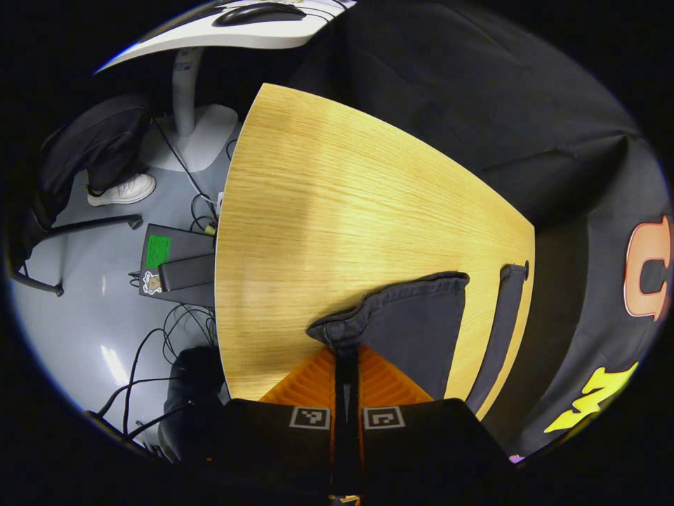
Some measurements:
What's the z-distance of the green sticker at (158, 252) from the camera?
Roughly 35.9cm
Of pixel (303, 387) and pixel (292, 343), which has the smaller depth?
Pixel (303, 387)
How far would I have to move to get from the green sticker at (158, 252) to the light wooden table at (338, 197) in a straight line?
Roughly 43.3cm
